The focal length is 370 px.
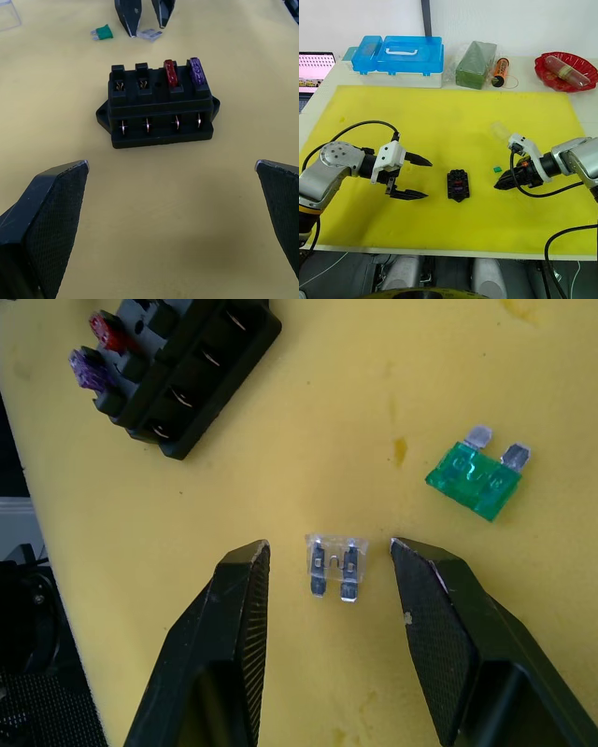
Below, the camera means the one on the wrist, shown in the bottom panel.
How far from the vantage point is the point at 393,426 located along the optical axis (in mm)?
102

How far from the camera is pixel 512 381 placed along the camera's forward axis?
87 millimetres

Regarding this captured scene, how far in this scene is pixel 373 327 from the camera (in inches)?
4.20

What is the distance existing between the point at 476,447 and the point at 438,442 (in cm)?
1.0

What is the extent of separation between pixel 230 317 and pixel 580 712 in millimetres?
133

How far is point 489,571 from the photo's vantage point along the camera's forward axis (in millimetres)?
87

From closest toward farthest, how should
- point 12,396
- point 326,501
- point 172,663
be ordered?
point 172,663 < point 326,501 < point 12,396

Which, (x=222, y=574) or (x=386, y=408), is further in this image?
(x=386, y=408)

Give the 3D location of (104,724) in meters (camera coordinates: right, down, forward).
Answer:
(-0.087, 0.091, 0.161)

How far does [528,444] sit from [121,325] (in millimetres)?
133

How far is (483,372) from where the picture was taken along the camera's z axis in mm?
90

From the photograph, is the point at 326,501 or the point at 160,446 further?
the point at 160,446

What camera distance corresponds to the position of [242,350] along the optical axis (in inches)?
4.96

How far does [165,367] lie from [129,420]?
2.5cm

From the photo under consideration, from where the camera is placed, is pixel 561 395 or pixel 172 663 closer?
pixel 172 663

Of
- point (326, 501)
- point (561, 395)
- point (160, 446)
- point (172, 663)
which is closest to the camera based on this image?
point (172, 663)

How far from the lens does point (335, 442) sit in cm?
11.1

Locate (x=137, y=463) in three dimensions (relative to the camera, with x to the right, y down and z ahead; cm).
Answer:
(-7.1, -2.5, 16.0)

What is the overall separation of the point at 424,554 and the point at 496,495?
2.2cm

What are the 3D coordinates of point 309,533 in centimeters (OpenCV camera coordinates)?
(0.3, 0.4, 11.2)

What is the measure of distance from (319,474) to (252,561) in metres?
0.044

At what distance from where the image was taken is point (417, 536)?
3.80 inches

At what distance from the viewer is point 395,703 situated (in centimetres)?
9.3
